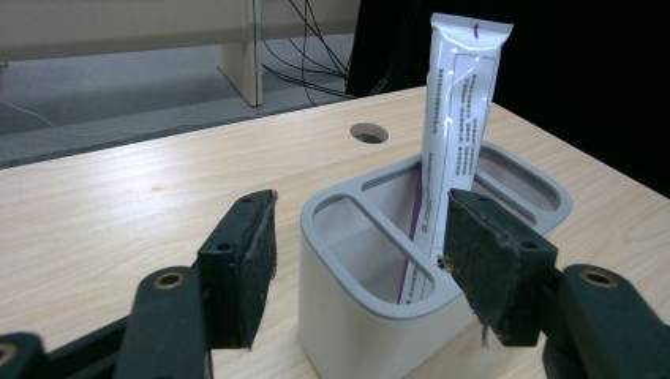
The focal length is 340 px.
Query: Quick one: depth of the spot at pixel x=302, y=105?
Result: 175.2 cm.
Query: the camera and the spot at pixel x=147, y=144 less than 66 cm apart?
Result: Yes.
Query: Give me the depth of the tube near x=459, y=119.
Result: 18.1 cm.
Query: Is it the case that the spot at pixel x=210, y=228 is closer to the camera than the spot at pixel x=144, y=92?
Result: Yes.
Query: Would the spot at pixel x=340, y=280 be farther from the viewpoint than the spot at pixel x=470, y=138?
Result: No.
Query: Checking: how far is the spot at pixel x=438, y=196 from my camera right now?
Result: 18.9 cm.
